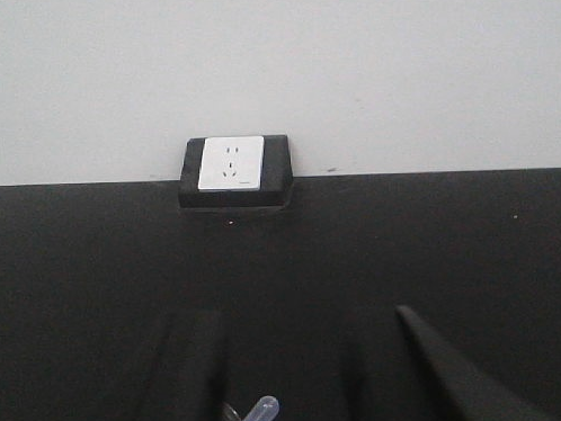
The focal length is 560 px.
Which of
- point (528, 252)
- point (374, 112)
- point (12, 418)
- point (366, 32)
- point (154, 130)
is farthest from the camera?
point (154, 130)

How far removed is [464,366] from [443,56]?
65.6cm

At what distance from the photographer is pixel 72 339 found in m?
0.540

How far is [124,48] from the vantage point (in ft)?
2.433

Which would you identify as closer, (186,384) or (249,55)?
(186,384)

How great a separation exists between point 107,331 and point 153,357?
478 millimetres

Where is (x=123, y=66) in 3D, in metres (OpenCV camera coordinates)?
(-0.213, -0.195, 0.755)

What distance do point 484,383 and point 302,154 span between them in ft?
2.311

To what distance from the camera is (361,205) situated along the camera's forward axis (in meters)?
0.705

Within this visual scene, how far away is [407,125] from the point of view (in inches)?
29.11

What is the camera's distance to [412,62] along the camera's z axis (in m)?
0.696

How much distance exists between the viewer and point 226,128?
0.780m

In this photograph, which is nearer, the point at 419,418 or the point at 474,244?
the point at 419,418

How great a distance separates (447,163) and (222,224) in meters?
0.319

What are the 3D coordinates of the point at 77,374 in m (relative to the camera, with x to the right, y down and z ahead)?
(-0.179, 0.145, 0.496)

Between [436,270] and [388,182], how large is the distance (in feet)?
0.681

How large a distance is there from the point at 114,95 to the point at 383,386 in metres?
0.757

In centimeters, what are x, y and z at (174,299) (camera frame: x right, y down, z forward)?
(-10.9, 9.2, 57.4)

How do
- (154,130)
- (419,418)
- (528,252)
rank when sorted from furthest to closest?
(154,130) → (528,252) → (419,418)

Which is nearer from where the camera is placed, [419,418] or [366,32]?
[419,418]

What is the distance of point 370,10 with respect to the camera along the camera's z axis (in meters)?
0.672

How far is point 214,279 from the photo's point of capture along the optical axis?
1.961 feet

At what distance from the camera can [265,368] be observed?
0.475 metres
